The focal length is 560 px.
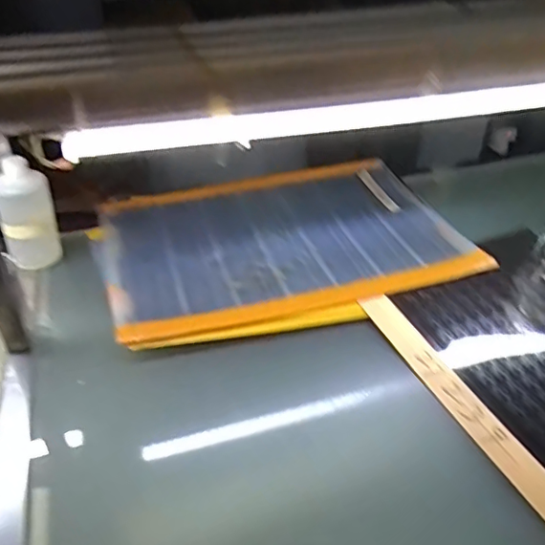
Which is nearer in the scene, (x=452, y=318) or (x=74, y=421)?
(x=452, y=318)

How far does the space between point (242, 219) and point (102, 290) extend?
324mm

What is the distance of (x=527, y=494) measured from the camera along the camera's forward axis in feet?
1.866

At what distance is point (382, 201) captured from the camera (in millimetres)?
1022

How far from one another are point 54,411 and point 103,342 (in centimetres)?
20.8

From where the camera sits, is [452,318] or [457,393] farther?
[452,318]

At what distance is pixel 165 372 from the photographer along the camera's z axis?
870 mm

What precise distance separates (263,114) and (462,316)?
0.390m

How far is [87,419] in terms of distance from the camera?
3.082ft

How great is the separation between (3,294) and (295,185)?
55.0 cm

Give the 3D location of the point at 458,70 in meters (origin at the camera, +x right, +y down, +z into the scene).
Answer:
(0.237, -0.258, 0.711)

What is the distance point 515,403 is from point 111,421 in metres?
0.636

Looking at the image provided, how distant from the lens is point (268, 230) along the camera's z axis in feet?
3.425

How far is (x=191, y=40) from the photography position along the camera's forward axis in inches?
27.94

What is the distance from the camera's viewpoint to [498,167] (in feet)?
4.112

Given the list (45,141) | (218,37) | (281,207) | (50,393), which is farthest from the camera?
(281,207)

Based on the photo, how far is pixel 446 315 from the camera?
30.42 inches

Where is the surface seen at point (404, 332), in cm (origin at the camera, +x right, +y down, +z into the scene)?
(18.3, 8.3, 77.2)

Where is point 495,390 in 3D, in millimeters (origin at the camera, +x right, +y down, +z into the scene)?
(264, 140, 659)

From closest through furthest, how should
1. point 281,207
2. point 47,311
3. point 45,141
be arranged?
point 45,141
point 47,311
point 281,207

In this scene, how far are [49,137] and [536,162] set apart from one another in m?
1.028

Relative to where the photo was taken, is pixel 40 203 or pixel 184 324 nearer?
pixel 184 324

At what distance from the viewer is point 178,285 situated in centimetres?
82.8
